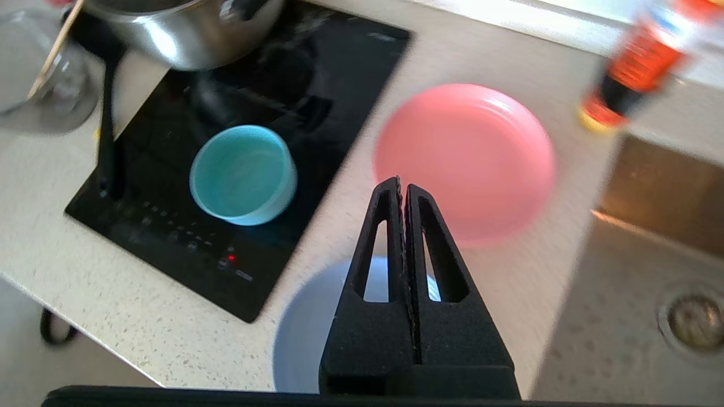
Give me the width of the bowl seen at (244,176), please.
12.6 centimeters

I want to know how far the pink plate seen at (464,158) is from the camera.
44.5 centimeters

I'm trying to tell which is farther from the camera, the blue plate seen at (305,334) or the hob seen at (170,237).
the hob

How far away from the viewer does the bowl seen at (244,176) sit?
46.4 centimeters

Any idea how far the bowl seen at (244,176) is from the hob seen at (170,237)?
12.3 centimeters

